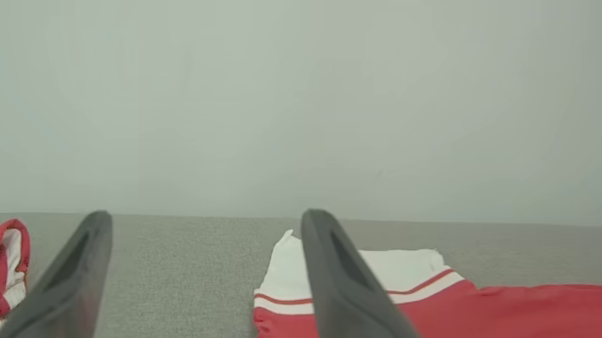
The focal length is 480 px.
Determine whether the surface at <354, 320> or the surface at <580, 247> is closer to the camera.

the surface at <354, 320>

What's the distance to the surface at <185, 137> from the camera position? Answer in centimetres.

59.2 centimetres

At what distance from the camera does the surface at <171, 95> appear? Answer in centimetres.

57.3 centimetres

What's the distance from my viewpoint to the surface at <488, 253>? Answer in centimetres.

46.9 centimetres

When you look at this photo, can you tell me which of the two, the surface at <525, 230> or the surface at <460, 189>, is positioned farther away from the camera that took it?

the surface at <460, 189>

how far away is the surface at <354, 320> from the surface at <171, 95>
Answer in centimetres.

53.1 centimetres

